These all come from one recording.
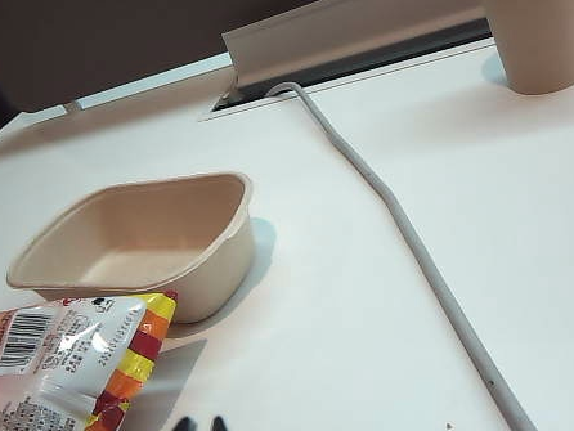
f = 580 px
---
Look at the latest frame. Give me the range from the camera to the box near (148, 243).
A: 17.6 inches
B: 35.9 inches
A
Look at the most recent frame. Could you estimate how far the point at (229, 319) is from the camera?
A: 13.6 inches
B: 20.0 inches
A
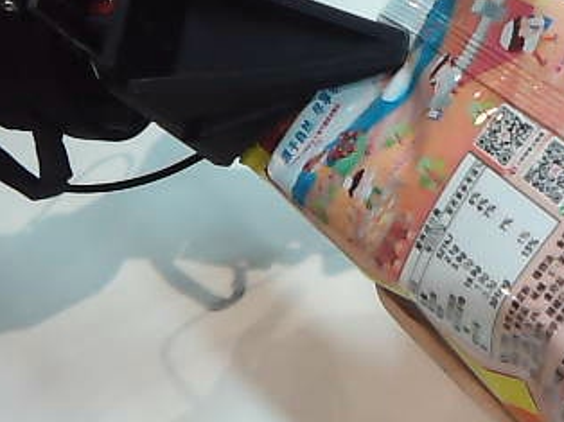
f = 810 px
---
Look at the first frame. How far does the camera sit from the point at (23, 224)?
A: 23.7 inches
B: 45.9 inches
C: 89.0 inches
A
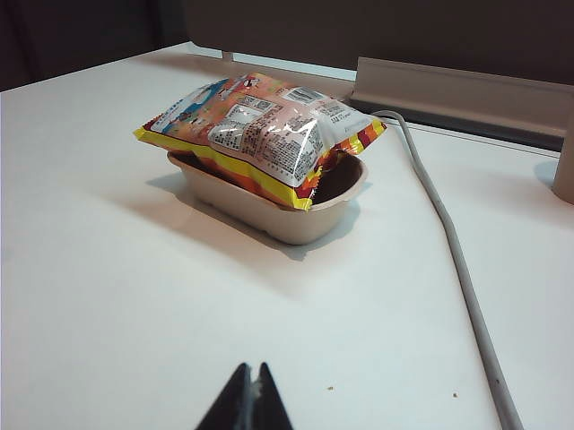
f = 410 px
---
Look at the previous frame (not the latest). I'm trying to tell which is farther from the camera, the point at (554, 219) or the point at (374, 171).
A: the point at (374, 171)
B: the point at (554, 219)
A
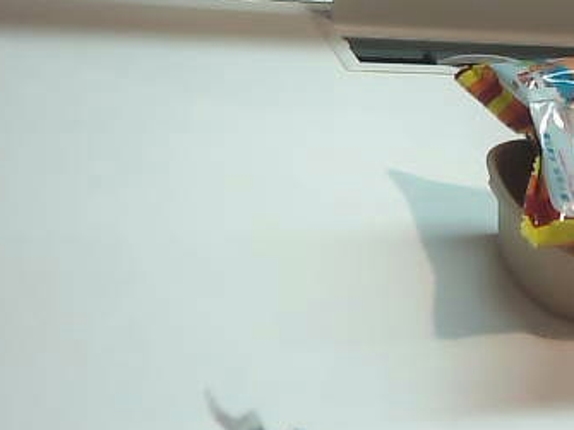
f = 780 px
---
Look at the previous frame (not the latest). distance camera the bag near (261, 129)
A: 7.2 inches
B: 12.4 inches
B
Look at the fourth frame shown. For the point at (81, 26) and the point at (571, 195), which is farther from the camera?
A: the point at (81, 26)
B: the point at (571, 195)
A
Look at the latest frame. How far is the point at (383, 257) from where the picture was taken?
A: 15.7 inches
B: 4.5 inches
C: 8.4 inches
A
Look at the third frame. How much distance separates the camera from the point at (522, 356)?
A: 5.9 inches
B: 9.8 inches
B
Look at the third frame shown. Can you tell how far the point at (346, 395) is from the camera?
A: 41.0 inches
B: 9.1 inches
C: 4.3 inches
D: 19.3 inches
B
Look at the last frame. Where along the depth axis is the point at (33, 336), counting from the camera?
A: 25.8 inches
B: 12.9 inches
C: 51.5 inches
B
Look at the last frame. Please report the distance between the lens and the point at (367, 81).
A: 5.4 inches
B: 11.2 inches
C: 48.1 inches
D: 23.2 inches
D
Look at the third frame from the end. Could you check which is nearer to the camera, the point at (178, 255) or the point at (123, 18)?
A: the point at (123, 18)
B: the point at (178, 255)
A
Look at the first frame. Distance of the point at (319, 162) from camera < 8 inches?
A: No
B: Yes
A
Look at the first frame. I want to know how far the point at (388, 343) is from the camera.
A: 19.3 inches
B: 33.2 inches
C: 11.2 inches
C
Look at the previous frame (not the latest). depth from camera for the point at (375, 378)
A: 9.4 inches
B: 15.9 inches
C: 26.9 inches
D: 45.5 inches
A
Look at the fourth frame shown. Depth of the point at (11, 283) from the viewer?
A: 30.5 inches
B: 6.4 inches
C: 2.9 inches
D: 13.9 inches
D
